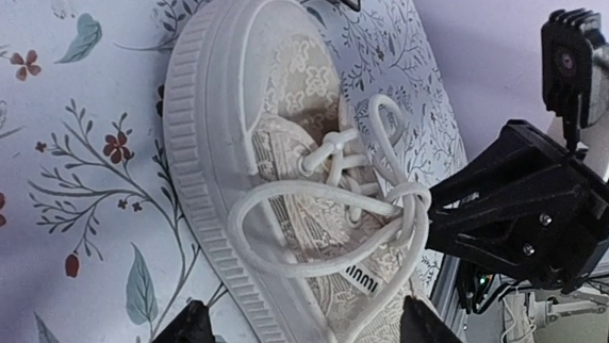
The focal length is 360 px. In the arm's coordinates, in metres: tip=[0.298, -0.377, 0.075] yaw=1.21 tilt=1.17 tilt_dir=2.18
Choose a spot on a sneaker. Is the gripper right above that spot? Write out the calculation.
Sneaker: at (314, 251)
Where the gripper would land: (171, 302)
Offset right in the image ≈ 0.031 m
Offset up in the image ≈ 0.022 m
Image right, in the arm's axes = (cos(yaw), sin(yaw)) = (cos(1.21), sin(1.21)) = (0.353, 0.936)
Image up, in the arm's axes = (-sin(yaw), cos(yaw)) = (-0.936, 0.353)
Move = offset right * image right + offset up * image up = 0.031 * (0.353, 0.936) + 0.022 * (-0.936, 0.353) = (-0.010, 0.037) m
Goal = tip + move = (0.298, -0.377) + (-0.010, 0.037) = (0.288, -0.340) m
Distance to move = sqrt((-0.010)^2 + 0.037^2) = 0.038 m
Lined up (within 0.02 m)? 0.038 >= 0.02, so no
